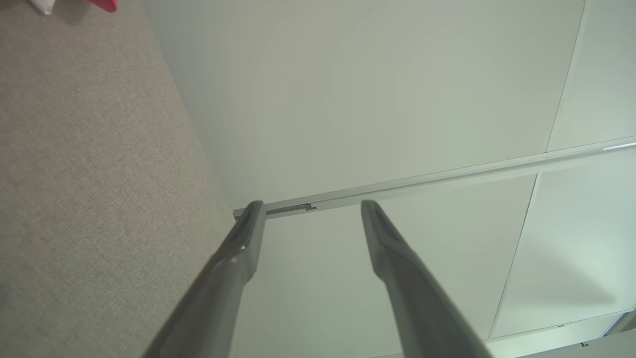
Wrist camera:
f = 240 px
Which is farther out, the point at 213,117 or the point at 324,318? Between the point at 213,117 and the point at 324,318, the greater distance from the camera belongs to the point at 324,318.
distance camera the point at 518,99 In this image, the depth of the point at 518,99 is roughly 64.3 cm.
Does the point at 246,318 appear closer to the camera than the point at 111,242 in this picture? No.
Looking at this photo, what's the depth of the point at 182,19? Seen from the camera, the point at 182,19 lies at a depth of 52.0 cm.
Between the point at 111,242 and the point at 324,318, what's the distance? As the crow flies, the point at 111,242 to the point at 324,318 is 107.4 cm.
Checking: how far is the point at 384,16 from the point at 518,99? The real-world distance between the point at 384,16 and the point at 518,99 is approximately 43.2 cm.
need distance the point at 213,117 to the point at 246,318 The actual distance between the point at 213,117 and the point at 246,318 is close to 49.1 cm.
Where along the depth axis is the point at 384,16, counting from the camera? The estimated depth of the point at 384,16 from the camera is 54.5 cm.
